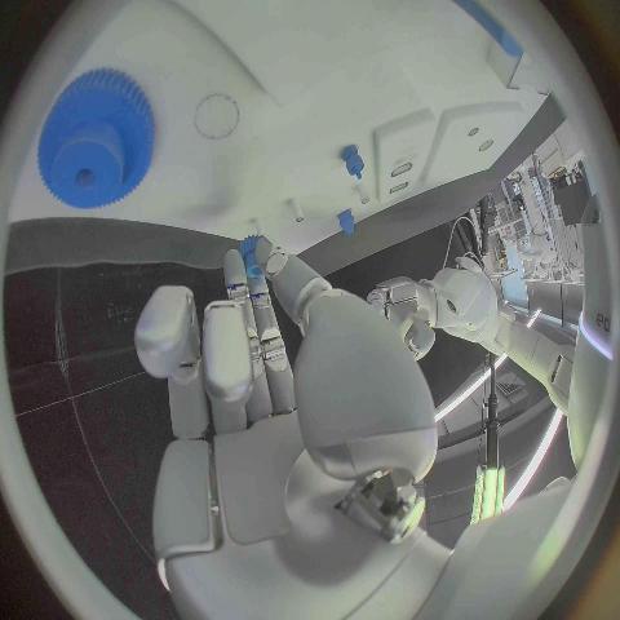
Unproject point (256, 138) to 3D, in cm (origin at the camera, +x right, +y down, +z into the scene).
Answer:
(-2.9, -8.4, 8.5)

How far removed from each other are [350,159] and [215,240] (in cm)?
15.4

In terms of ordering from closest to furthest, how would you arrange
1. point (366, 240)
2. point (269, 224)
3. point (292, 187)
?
point (292, 187)
point (269, 224)
point (366, 240)

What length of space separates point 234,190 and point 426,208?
15.14 inches

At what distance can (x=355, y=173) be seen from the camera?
121mm

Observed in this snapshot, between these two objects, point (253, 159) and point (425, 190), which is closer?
point (253, 159)

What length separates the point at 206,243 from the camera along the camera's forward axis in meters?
0.173

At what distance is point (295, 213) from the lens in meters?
0.165

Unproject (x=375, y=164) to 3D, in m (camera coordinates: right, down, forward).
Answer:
(0.070, -0.115, 0.141)

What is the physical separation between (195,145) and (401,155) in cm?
16.5

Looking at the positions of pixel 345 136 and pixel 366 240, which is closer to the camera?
pixel 345 136

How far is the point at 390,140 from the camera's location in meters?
0.103

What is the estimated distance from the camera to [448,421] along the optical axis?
2342 mm

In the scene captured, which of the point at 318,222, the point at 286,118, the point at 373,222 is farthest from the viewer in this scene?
the point at 373,222

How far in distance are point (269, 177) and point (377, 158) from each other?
9.8cm

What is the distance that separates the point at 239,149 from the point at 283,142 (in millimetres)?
29

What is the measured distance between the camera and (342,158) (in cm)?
12.5

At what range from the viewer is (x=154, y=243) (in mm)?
125

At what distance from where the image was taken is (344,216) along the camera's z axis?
8.89 inches

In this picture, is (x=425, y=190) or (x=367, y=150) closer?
(x=367, y=150)

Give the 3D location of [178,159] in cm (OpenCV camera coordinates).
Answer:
(-7.3, -7.0, 7.1)

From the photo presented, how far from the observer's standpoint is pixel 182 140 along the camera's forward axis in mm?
62

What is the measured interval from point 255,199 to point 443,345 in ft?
4.454
